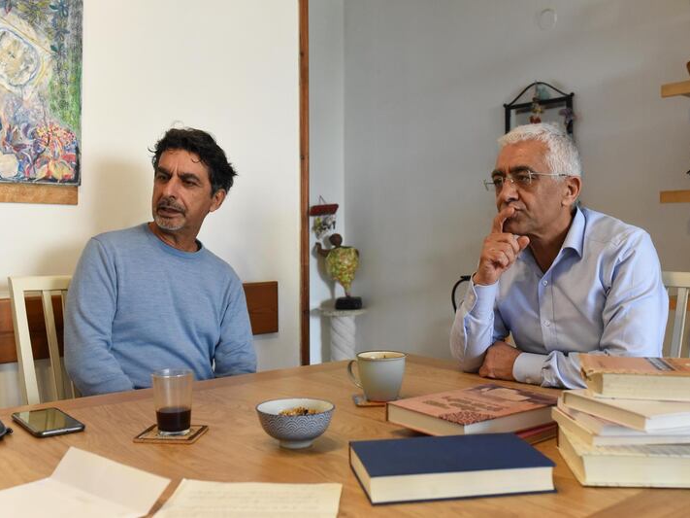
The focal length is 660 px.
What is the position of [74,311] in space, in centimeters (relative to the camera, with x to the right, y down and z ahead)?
(-72, 14, 178)

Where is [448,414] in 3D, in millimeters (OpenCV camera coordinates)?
(156, 233, 994)

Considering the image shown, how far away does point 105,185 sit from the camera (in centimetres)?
218

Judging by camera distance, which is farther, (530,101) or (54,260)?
(530,101)

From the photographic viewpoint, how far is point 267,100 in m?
2.62

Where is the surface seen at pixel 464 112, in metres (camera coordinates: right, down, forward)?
(0.66, -0.81, 3.66)

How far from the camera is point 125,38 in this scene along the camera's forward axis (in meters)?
2.19

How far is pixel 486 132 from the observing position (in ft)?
11.6

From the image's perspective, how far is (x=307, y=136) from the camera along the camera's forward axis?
2.79m

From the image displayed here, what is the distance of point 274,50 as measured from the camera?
8.65 ft

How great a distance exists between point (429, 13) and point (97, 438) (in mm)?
3397

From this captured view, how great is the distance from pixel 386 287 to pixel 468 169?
0.92 metres

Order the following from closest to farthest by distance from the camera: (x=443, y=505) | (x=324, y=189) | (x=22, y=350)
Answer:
1. (x=443, y=505)
2. (x=22, y=350)
3. (x=324, y=189)

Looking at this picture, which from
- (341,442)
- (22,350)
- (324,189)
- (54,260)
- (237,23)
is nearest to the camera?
(341,442)

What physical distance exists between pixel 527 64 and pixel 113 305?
2.45 metres

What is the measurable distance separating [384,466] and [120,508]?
31 cm

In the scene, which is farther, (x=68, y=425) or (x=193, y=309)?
(x=193, y=309)

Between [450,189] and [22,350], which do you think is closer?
[22,350]

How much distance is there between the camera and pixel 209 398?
1.32 m

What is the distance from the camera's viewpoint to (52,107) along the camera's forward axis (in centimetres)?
202

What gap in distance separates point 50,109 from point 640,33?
245 cm

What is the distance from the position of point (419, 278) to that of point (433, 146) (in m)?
0.77

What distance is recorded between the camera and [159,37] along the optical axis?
2.29 meters
